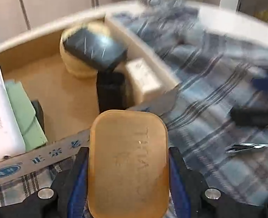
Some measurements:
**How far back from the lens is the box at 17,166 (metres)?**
About 0.17 metres.

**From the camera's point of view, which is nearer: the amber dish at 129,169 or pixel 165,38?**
The amber dish at 129,169.

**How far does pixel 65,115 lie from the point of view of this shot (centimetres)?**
About 24 centimetres.

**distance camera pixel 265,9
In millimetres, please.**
About 2022 millimetres.

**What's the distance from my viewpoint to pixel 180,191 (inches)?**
About 3 inches.

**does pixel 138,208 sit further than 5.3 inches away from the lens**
Nope.

